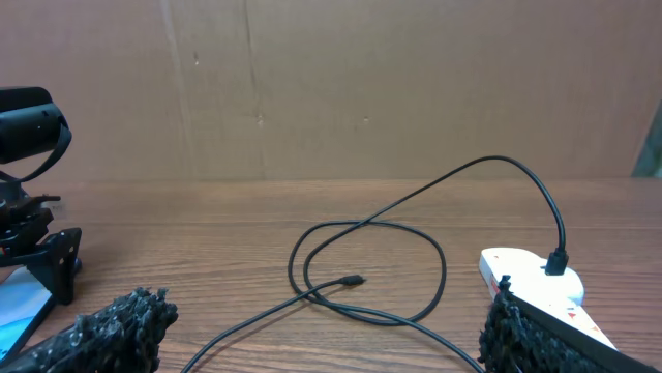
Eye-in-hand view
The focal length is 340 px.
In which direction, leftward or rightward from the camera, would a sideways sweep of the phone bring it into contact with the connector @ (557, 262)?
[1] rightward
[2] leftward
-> 1
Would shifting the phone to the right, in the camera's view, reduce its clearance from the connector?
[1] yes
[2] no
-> 1
